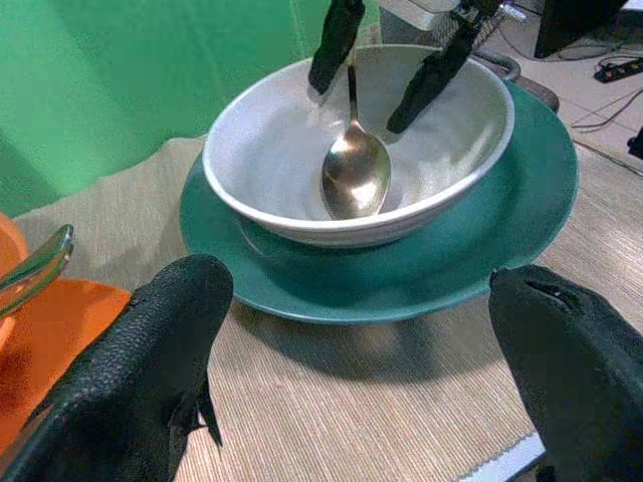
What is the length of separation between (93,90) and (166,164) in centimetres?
7.0

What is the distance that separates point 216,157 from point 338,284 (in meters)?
0.091

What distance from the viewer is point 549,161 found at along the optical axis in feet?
0.675

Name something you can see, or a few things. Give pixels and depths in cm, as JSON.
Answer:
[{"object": "bowl", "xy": [442, 161], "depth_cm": 22.3}, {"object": "teal plate", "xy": [301, 285], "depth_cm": 19.5}]

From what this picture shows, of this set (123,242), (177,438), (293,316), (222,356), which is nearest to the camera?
(177,438)

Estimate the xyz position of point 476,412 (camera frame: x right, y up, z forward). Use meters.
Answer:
(0.061, -0.068, 0.164)

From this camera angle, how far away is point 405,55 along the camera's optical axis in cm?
23.5

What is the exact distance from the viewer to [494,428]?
0.159 m

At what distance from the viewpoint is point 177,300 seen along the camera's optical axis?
0.073m

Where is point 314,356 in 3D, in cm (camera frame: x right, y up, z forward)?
(-0.4, -5.4, 19.2)

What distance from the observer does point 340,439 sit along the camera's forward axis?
16.8 cm

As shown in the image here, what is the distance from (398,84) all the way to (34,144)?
0.264 meters

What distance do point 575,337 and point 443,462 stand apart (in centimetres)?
11.2

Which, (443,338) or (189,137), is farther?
(189,137)

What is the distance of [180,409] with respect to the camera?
0.074 metres

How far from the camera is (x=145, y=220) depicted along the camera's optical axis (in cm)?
28.9

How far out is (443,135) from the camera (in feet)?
0.741

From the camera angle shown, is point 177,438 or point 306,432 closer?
point 177,438
